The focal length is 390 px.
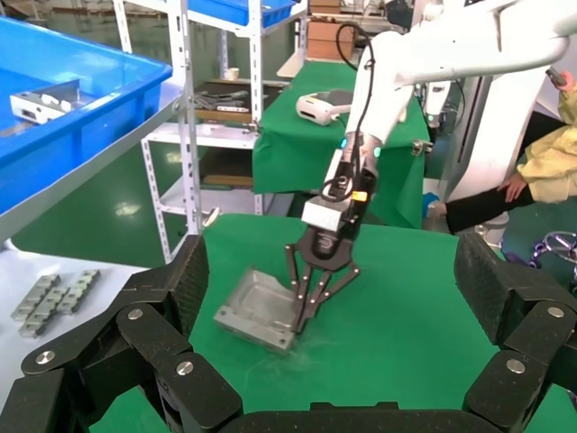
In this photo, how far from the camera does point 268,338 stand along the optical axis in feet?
1.700

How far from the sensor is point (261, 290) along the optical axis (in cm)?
59.1

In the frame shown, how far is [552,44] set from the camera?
16.79 inches

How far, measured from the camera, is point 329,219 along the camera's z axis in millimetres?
484
